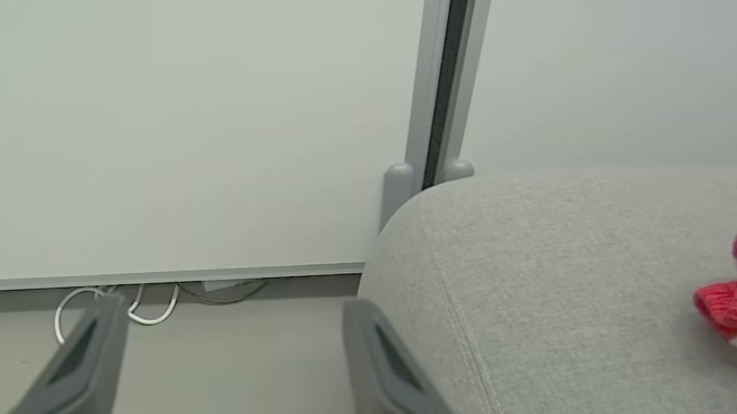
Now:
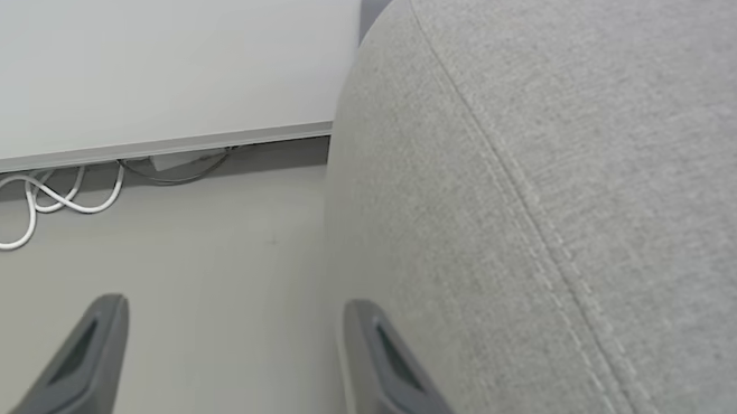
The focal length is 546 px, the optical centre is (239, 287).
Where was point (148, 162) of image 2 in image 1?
[199, 284]
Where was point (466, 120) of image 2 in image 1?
[450, 314]
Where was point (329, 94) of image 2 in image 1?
[354, 244]
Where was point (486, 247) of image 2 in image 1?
[458, 403]
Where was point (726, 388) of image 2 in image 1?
out of view
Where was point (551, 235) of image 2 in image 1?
[494, 401]
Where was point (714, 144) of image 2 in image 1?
[591, 353]
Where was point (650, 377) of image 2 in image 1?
out of view
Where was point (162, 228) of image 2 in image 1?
[209, 342]
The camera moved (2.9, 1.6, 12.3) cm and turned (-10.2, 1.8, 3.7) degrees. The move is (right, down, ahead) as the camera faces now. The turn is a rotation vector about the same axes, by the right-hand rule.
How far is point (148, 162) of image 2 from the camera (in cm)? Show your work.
Match in image 1: (199, 284)
Lens distortion: small
Without the rotation = (199, 284) rotated by (10.2, -1.8, -3.7) degrees = (178, 189)
Disparity in x = 178 - 148 = 30 px
Pixels from centre = 178 - 239 = -61 px
Depth = (focal length * move right - pixels from centre * move ahead) / disparity = (546 * 2.9 - (-61) * 12.3) / 30 = (1583.4 - (-750.3)) / 30 = 2333.7 / 30 = 77.8 cm
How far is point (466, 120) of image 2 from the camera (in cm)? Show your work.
Match in image 1: (450, 314)
Lens distortion: small
Without the rotation = (450, 314) rotated by (10.2, -1.8, -3.7) degrees = (430, 204)
Disparity in y = 204 - 120 = 84 px
Pixels from centre = 204 - 287 = -83 px
Depth = (focal length * move down - pixels from centre * move ahead) / disparity = (546 * 1.6 - (-83) * 12.3) / 84 = (873.6 - (-1020.9)) / 84 = 1894.5 / 84 = 22.6 cm
